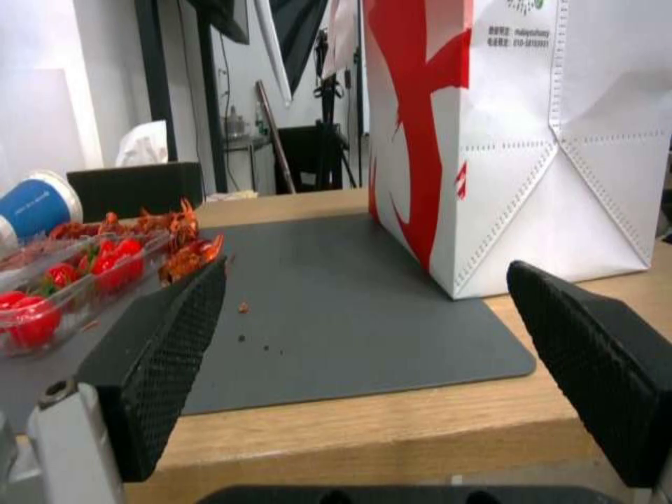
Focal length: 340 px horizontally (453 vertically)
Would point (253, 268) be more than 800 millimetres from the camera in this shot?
no
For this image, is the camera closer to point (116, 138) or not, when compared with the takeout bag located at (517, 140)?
no
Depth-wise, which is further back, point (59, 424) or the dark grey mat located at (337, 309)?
I think the dark grey mat located at (337, 309).
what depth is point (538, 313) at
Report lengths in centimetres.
I'd estimate 10.5 centimetres.
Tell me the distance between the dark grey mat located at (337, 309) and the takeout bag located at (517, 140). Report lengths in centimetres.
They're about 18.0 centimetres apart.
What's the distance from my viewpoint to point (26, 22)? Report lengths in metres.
Looks like 0.716 metres.
